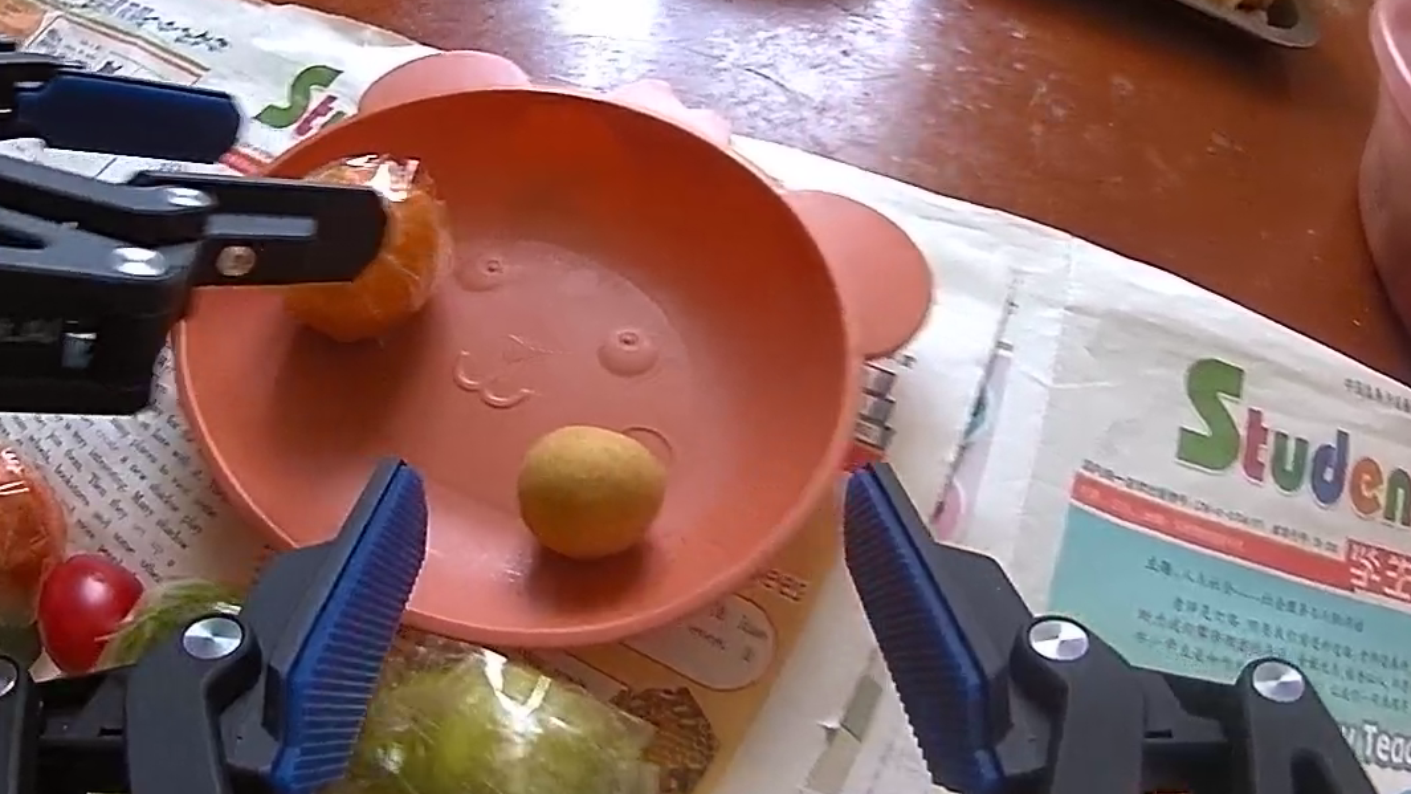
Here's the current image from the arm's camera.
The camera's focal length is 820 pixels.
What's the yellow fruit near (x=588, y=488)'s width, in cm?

2.7 cm

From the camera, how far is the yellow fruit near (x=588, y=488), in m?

0.142 m

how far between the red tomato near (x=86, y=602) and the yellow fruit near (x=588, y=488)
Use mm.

108 mm

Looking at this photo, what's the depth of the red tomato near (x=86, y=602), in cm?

12.8 cm

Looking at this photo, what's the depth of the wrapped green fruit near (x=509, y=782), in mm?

98 mm

